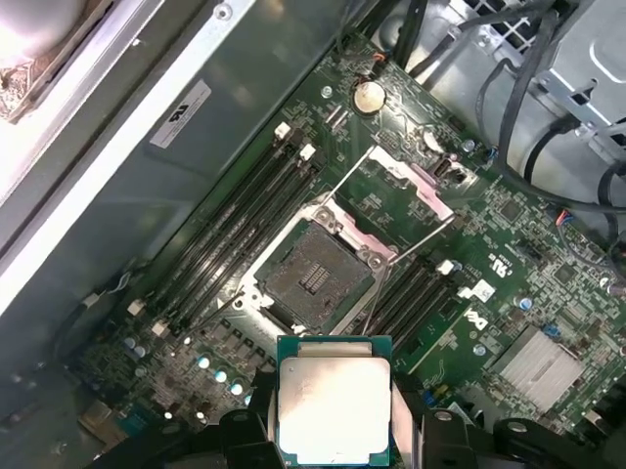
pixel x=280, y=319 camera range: 10.5 inches
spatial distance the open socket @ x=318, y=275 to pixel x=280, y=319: 1.6 inches
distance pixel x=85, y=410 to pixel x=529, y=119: 14.1 inches
